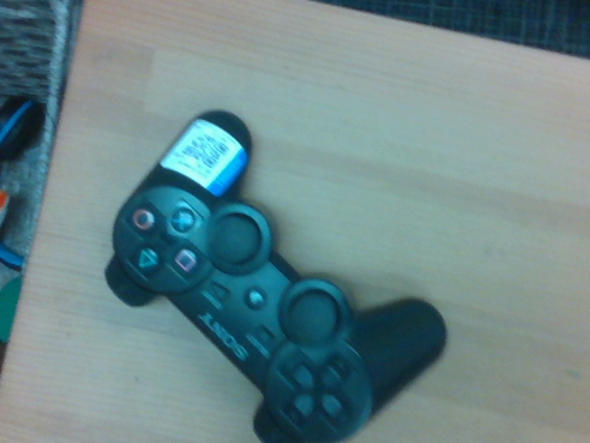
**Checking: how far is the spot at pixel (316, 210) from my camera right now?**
About 16.2 inches from the camera.

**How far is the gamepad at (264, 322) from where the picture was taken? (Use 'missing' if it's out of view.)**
Somewhere near 14.4 inches.

